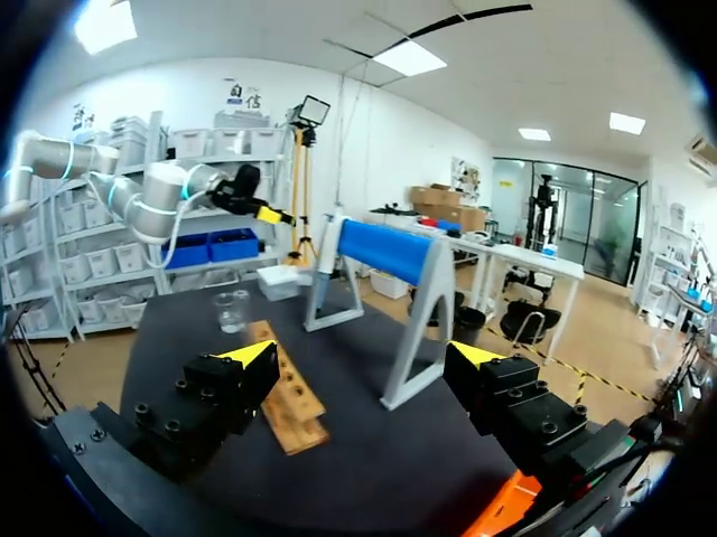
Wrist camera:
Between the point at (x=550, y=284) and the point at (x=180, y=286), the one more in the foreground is the point at (x=180, y=286).
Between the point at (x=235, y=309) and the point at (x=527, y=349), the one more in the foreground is the point at (x=235, y=309).
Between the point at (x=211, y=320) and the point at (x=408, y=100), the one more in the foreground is the point at (x=211, y=320).
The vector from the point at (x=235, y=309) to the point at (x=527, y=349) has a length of 2.04 metres.
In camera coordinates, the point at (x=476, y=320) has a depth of 1.60 metres.
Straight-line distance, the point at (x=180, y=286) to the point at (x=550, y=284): 4.01 metres.
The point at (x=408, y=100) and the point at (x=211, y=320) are 3.85 metres apart.
